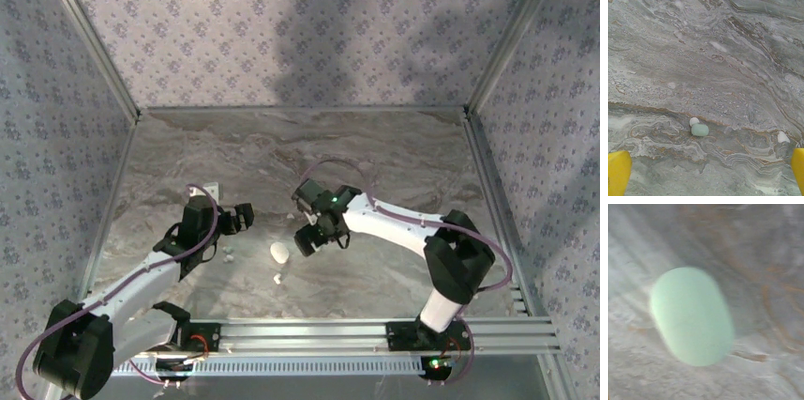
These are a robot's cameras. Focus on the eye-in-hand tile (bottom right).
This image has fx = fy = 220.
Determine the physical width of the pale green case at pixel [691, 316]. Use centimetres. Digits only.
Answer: 4.9
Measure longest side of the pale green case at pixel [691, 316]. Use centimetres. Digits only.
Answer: 7.0
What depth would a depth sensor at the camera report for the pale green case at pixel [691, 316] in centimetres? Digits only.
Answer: 14.9
